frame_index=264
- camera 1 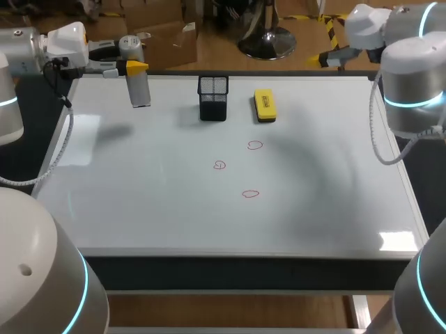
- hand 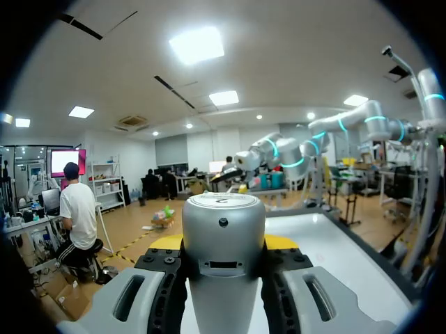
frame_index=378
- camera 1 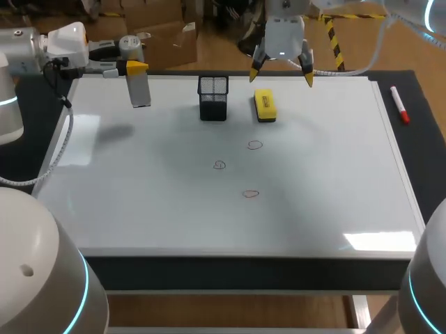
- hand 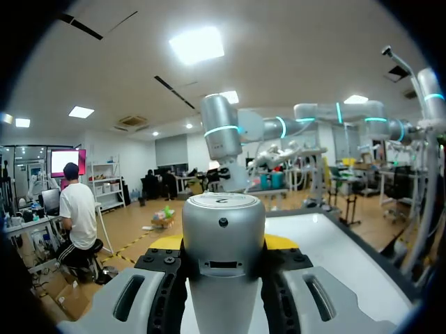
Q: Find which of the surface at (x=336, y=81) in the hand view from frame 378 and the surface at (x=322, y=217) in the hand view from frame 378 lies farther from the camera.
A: The surface at (x=336, y=81) in the hand view from frame 378
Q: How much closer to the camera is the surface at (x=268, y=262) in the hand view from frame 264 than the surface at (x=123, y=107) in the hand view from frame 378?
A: 2.48 m
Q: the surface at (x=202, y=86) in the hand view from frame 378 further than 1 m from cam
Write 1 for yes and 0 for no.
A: 1
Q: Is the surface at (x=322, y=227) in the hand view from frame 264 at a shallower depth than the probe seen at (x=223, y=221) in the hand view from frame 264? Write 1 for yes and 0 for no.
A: 0
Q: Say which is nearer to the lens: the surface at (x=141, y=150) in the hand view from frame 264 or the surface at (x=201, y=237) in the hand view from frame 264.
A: The surface at (x=201, y=237) in the hand view from frame 264
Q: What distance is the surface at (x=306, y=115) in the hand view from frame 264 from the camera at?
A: Approx. 4.07 m
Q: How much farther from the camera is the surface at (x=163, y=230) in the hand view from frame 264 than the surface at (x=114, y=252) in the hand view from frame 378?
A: 0.96 m
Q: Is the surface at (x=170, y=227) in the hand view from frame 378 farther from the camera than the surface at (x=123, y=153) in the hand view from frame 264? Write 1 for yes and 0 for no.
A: 0
